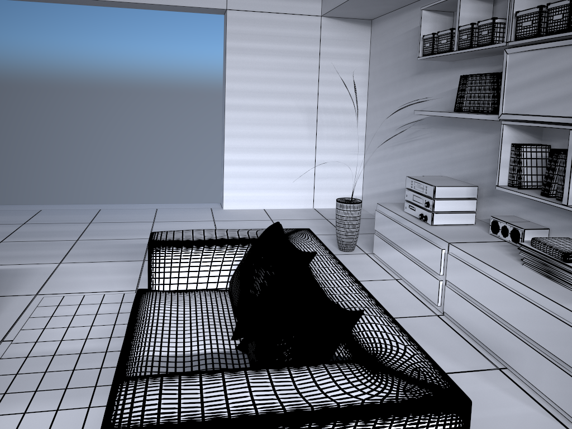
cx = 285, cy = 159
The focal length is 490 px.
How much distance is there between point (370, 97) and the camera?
18.7 feet

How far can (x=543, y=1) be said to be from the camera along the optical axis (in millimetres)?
2834

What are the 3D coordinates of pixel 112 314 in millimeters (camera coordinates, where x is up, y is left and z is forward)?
(-893, 1002, 2845)

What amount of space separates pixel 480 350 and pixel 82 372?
6.46 ft

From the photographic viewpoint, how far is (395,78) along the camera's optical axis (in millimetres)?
5045

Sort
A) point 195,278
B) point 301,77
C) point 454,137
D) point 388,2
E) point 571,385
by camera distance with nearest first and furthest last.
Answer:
point 571,385
point 195,278
point 454,137
point 388,2
point 301,77

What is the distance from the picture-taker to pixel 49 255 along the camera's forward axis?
12.6ft

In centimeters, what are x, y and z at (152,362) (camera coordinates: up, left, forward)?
(-73, 48, 178)

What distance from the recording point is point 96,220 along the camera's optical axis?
4951 mm

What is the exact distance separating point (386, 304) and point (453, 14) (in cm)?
235

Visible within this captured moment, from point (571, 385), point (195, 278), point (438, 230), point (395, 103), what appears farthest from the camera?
point (395, 103)

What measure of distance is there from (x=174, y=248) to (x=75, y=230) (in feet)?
8.29

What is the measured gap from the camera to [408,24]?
477cm

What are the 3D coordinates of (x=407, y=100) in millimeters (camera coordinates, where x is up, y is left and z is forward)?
(570, -1175, 4762)

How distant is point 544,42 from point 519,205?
1066mm

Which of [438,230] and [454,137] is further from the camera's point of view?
[454,137]

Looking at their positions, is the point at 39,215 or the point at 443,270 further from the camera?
the point at 39,215

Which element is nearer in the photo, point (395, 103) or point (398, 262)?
point (398, 262)

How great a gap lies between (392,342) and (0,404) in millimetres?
1625

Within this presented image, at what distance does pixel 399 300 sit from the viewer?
319 cm

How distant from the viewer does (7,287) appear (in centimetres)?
318

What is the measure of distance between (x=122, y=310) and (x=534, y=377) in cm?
218

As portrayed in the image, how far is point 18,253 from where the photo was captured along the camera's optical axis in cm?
386
